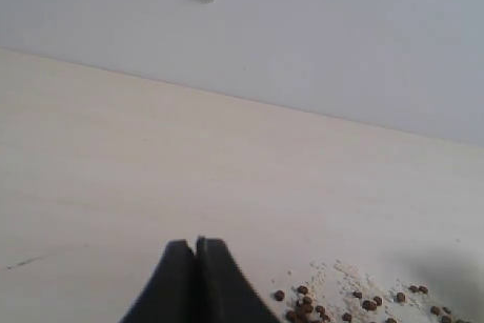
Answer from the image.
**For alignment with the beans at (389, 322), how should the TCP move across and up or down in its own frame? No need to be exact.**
Right: 6 inches, down: 8 inches.

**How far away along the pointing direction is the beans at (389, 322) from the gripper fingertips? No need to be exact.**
9 inches.

